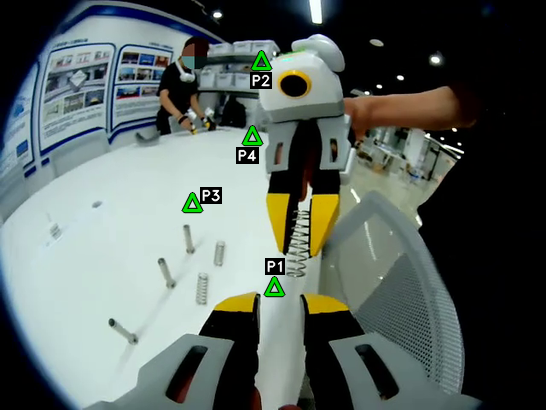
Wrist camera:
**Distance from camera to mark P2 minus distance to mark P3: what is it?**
1.463 meters

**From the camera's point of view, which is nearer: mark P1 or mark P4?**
Mark P1

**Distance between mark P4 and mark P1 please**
1.441 meters

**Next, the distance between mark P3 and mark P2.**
2.539 meters

